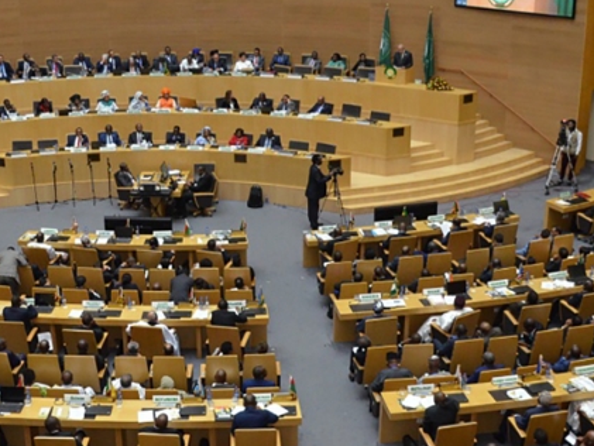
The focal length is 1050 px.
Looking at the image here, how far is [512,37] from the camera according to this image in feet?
80.8

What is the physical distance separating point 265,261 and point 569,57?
923 centimetres

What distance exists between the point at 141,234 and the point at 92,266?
126 centimetres

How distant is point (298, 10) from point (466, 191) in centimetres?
738

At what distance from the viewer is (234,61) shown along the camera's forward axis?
2775cm

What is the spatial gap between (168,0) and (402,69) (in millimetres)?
6934

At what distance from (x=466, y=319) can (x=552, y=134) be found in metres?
10.3

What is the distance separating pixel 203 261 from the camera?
58.0 feet

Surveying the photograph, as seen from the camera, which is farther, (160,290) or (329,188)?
(329,188)

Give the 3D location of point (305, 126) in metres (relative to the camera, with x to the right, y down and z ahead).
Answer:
(0.18, -2.17, 23.70)

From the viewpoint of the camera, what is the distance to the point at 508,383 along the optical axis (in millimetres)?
13305

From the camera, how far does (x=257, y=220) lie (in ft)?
70.4

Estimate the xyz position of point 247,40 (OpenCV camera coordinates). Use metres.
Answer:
(-1.32, -4.84, 27.89)

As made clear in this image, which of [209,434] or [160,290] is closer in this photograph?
[209,434]

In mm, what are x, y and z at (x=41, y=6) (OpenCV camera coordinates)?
(-6658, -5653, 27108)

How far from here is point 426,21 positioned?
2593 centimetres

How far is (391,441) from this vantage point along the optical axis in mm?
13248

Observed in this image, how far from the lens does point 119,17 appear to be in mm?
27710

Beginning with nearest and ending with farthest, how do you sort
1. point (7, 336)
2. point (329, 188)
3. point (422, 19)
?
point (7, 336)
point (329, 188)
point (422, 19)

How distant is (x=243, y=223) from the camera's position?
61.8 feet

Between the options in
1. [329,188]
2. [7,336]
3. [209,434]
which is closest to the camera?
[209,434]

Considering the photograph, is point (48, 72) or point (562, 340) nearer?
point (562, 340)

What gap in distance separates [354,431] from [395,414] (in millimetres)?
1085
